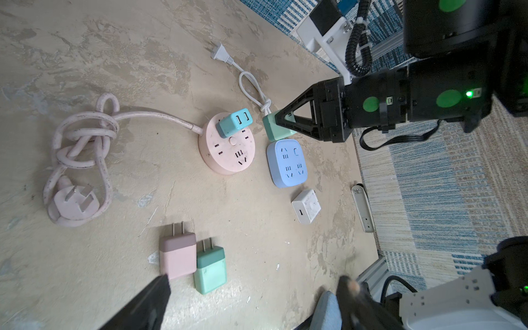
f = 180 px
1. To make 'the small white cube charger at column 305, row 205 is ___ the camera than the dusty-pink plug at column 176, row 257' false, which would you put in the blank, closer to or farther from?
closer to
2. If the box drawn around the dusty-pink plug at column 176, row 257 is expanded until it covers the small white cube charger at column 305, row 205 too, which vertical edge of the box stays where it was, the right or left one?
left
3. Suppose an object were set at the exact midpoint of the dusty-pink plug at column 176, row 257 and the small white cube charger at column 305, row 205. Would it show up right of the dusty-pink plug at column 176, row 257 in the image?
yes
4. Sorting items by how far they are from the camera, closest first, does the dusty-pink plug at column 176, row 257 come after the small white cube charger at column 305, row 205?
no
